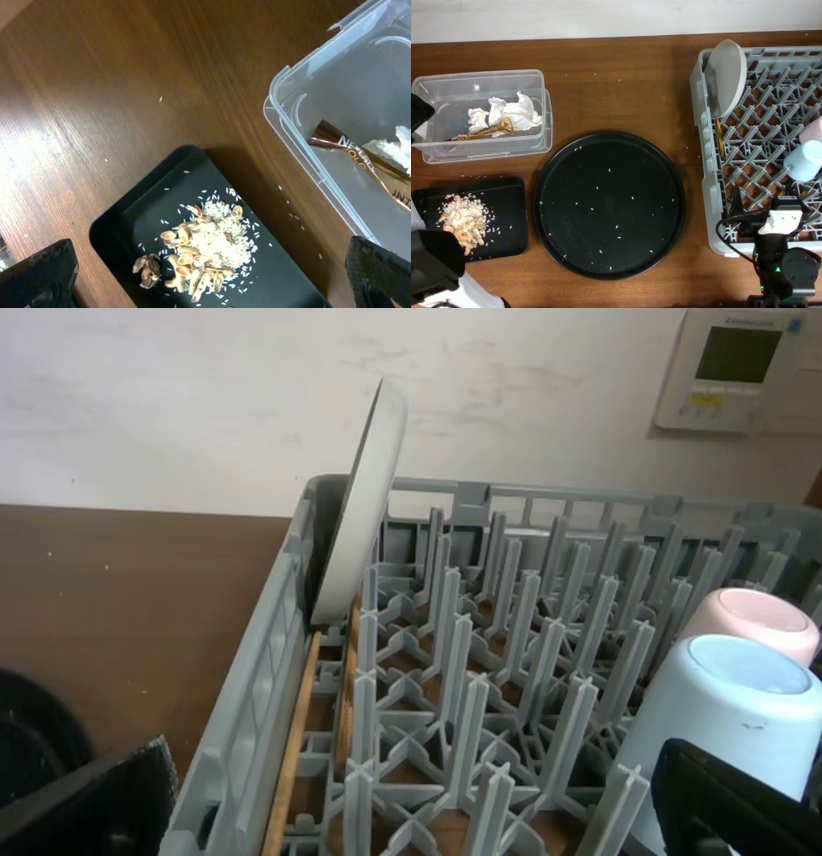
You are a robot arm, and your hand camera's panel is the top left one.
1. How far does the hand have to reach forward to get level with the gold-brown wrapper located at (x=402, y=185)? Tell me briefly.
Something like 16.8 cm.
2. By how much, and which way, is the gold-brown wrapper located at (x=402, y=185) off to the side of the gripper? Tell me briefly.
It's 19.3 cm right.
